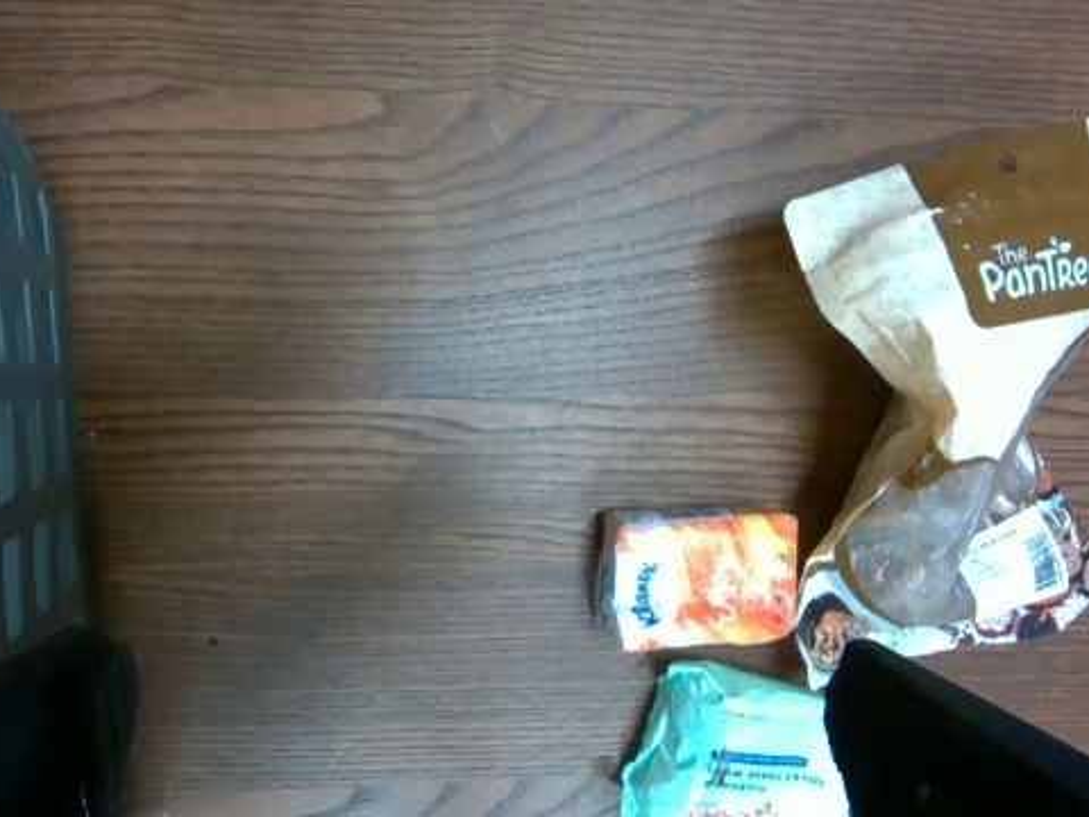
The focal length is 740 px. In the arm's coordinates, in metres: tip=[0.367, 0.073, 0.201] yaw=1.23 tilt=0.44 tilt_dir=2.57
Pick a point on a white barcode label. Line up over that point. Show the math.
White barcode label: pixel (1012, 568)
Going straight down, the gripper lands at: (417, 478)
Gap right in the picture ≈ 0.246 m
Gap up in the picture ≈ -0.036 m
Picture right, in the arm's axes = (cos(yaw), sin(yaw)) = (cos(1.23), sin(1.23)) = (0.334, 0.942)
Picture up, in the arm's axes = (-sin(yaw), cos(yaw)) = (-0.942, 0.334)
Move = gap right × picture right + gap up × picture up = 0.246 × (0.334, 0.942) + (-0.036) × (-0.942, 0.334) = (0.116, 0.220) m
Target = tip + move = (0.367, 0.073) + (0.116, 0.220) = (0.483, 0.293) m
Distance to move = √(0.116² + 0.220²) = 0.249 m
Already lined up (within 0.02 m)? 0.249 ≥ 0.02, so no
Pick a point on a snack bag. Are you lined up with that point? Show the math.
Snack bag: pixel (695, 566)
Going straight down, the gripper lands at: (417, 478)
Gap right in the picture ≈ 0.109 m
Gap up in the picture ≈ -0.031 m
Picture right, in the arm's axes = (cos(yaw), sin(yaw)) = (cos(1.23), sin(1.23)) = (0.334, 0.942)
Picture up, in the arm's axes = (-sin(yaw), cos(yaw)) = (-0.942, 0.334)
Move = gap right × picture right + gap up × picture up = 0.109 × (0.334, 0.942) + (-0.031) × (-0.942, 0.334) = (0.066, 0.092) m
Target = tip + move = (0.367, 0.073) + (0.066, 0.092) = (0.433, 0.165) m
Distance to move = √(0.066² + 0.092²) = 0.113 m
Lined up (within 0.02 m)? 0.113 ≥ 0.02, so no
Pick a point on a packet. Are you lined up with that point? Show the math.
Packet: pixel (967, 250)
Going straight down, the gripper lands at: (417, 478)
Gap right in the picture ≈ 0.183 m
Gap up in the picture ≈ 0.085 m
Picture right, in the arm's axes = (cos(yaw), sin(yaw)) = (cos(1.23), sin(1.23)) = (0.334, 0.942)
Picture up, in the arm's axes = (-sin(yaw), cos(yaw)) = (-0.942, 0.334)
Move = gap right × picture right + gap up × picture up = 0.183 × (0.334, 0.942) + 0.085 × (-0.942, 0.334) = (-0.019, 0.201) m
Target = tip + move = (0.367, 0.073) + (-0.019, 0.201) = (0.348, 0.274) m
Distance to move = √((-0.019)² + 0.201²) = 0.202 m
Lined up (within 0.02 m)? 0.202 ≥ 0.02, so no
